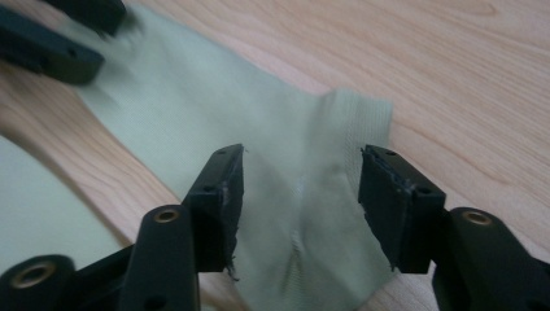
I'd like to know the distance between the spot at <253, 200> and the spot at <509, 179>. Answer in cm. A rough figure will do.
11
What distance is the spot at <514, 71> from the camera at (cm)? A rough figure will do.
14
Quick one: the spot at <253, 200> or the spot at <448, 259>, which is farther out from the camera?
spot at <253, 200>
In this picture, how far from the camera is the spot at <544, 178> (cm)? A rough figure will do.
12
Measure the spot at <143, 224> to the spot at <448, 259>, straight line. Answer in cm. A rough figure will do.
7
